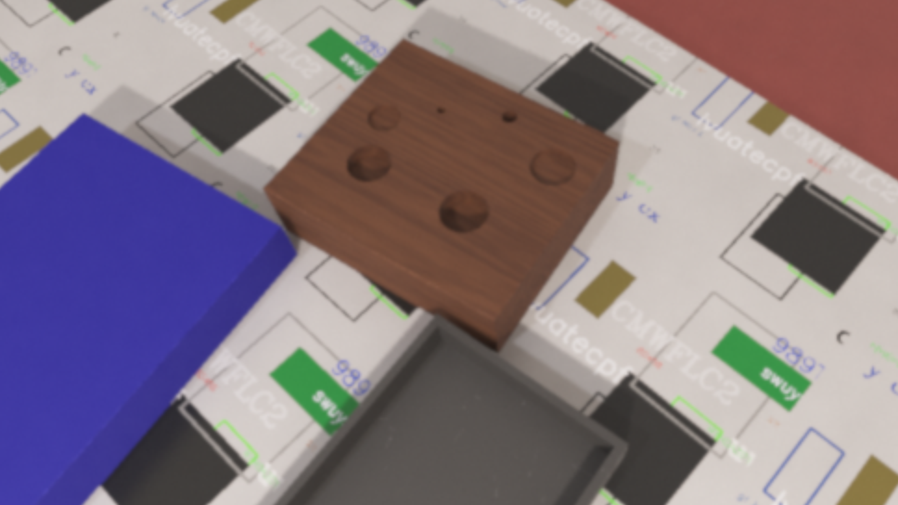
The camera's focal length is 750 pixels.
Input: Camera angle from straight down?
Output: 30°.
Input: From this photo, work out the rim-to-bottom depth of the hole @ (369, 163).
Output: 0.4 inches.
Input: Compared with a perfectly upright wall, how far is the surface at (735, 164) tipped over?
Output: 90°.
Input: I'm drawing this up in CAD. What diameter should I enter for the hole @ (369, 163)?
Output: 0.9 inches.
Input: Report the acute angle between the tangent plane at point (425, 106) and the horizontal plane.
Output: 0°.
